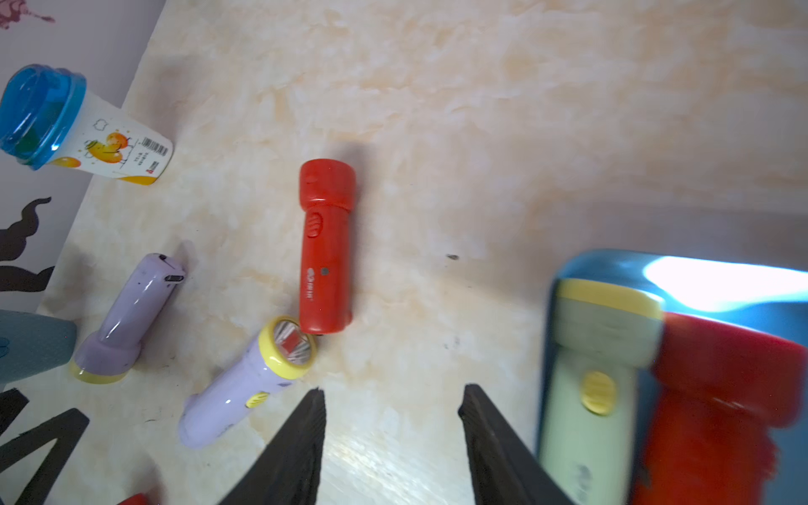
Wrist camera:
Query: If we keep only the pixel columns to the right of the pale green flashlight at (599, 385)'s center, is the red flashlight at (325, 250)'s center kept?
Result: No.
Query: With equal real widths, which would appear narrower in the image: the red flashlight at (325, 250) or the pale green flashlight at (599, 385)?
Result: The red flashlight.
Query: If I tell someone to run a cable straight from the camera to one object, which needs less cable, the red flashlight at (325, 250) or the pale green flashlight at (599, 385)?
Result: The pale green flashlight.
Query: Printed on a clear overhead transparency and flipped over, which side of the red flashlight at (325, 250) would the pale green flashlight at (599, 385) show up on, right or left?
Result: Left.
